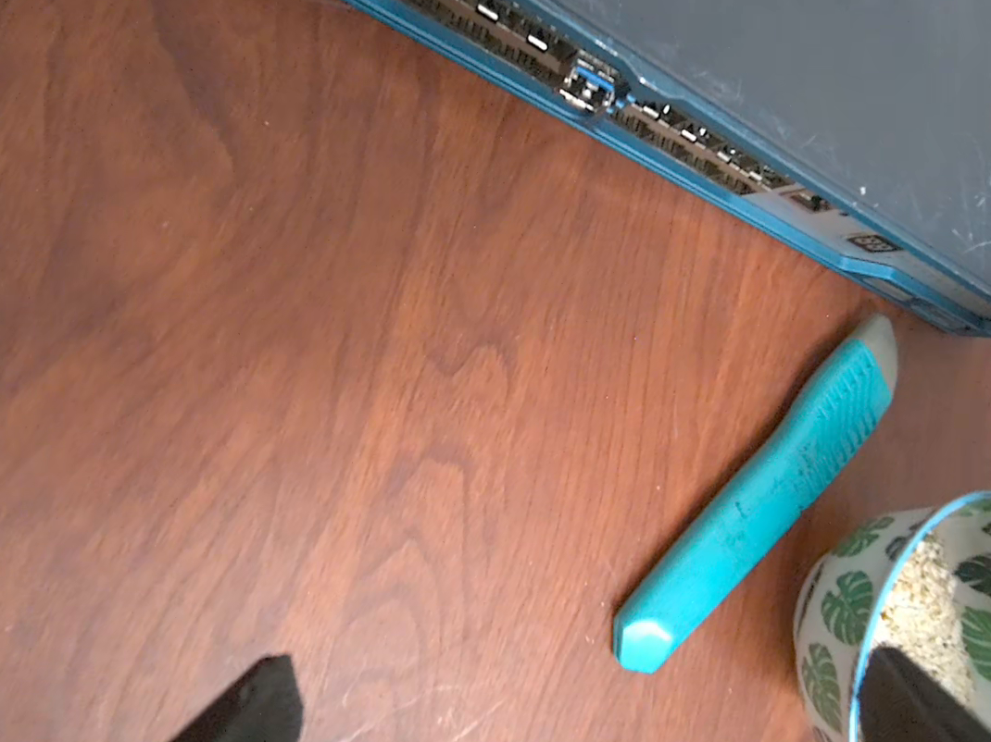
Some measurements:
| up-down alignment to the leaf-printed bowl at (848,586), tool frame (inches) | down by 3.1 |
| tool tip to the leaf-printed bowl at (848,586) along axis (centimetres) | 8.5 |
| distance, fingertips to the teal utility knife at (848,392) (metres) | 0.174 |
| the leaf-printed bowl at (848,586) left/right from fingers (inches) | right by 3.4 |
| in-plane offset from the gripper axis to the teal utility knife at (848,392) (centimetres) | right by 10.0; down by 4.1 |
